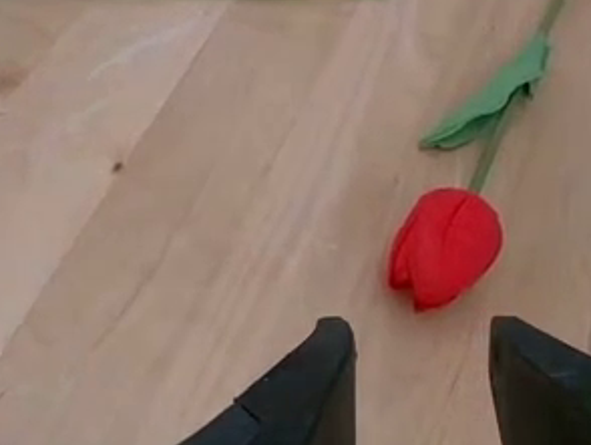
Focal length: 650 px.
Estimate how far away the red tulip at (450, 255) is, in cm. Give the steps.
Real size ≈ 3.3 cm
Edge pixels: (407, 218), (479, 279)
Apparent size = √((479 − 407)² + (279 − 218)²) = 94 px
Depth = focal length × real size / apparent size = 650 × 3.3 / 94 = 22.8 cm
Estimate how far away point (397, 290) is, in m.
0.244
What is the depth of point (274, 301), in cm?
22.9
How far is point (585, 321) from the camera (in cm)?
26.2
